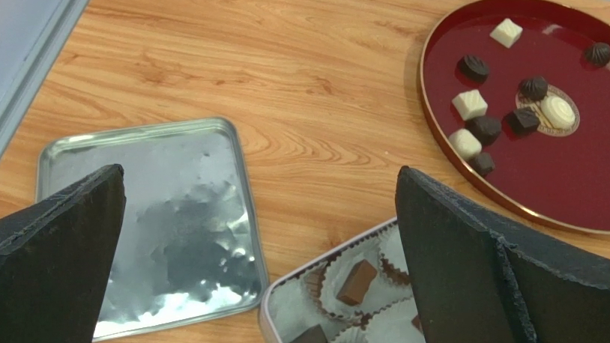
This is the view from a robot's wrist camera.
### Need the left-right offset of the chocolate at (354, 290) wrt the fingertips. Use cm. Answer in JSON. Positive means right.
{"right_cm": 7.4}

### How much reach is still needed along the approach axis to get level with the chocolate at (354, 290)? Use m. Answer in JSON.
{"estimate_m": 0.065}

